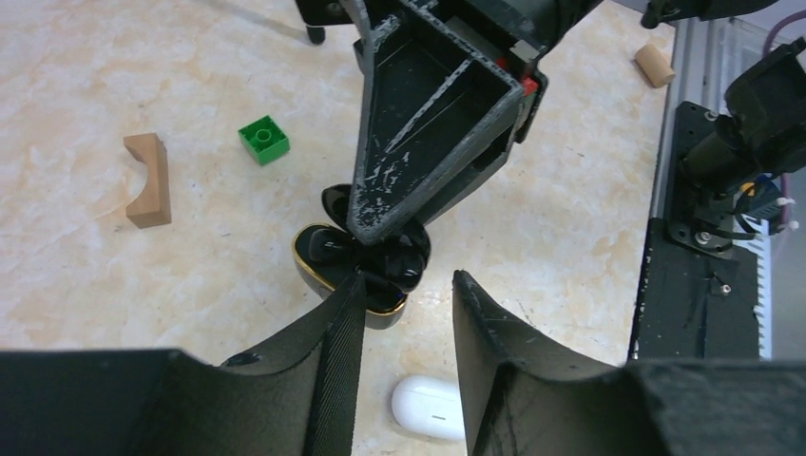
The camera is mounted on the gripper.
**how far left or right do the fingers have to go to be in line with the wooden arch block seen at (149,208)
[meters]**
Maybe 0.203 m left.

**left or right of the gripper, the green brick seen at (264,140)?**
Left!

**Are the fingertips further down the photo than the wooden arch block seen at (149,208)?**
Yes.

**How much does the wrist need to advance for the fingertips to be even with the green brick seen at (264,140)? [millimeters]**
220 mm along the approach axis.

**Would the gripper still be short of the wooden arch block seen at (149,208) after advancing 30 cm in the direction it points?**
No

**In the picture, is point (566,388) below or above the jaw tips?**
In the picture, point (566,388) is below the jaw tips.

